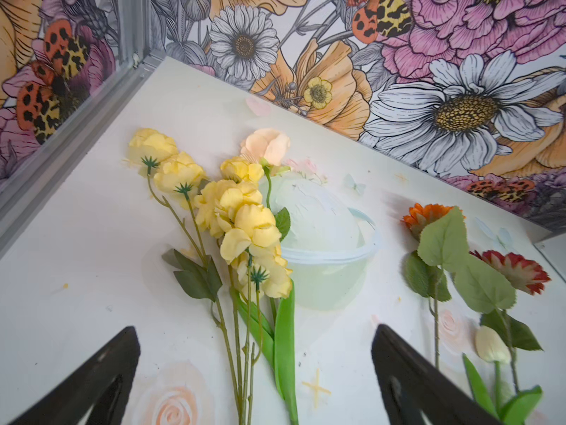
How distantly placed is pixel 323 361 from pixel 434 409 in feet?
0.724

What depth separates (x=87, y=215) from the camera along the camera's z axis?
9.02 inches

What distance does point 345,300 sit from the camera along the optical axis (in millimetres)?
318

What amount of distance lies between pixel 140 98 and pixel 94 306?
279 mm

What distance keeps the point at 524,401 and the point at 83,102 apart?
2.298 feet

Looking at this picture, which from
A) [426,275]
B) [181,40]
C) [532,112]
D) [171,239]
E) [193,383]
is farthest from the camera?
[532,112]

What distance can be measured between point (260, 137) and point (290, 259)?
0.168m

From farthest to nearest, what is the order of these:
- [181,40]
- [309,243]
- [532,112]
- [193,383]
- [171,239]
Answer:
[532,112], [181,40], [309,243], [171,239], [193,383]

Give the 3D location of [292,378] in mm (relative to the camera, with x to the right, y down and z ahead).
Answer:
(7, 147, 232)

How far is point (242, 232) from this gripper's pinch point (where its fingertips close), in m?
0.116

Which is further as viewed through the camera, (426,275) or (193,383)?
(426,275)

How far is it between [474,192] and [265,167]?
2.054ft

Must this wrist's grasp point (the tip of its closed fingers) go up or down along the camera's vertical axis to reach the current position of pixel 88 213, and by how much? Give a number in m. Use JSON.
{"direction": "up", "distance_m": 0.047}

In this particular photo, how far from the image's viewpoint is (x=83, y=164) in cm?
25.1

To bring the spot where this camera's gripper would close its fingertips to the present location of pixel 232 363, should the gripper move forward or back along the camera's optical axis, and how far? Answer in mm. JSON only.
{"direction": "forward", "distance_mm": 128}

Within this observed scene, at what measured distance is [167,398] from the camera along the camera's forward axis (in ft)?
0.636

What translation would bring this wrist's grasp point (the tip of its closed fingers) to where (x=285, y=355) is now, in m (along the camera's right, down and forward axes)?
(0.011, 0.081, 0.140)

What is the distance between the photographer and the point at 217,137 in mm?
363

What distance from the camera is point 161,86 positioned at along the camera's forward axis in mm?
365

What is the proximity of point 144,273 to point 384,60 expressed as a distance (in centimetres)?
49.4

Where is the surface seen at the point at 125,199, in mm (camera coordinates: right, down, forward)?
(-181, -14, 255)

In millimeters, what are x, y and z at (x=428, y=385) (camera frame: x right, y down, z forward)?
(40, 45, 72)

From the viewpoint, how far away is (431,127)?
1.759 feet

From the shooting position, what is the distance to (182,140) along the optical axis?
33.0 cm

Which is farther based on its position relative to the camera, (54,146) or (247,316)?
(54,146)

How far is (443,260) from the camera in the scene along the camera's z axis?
38.6 centimetres

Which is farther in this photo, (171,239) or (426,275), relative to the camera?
(426,275)
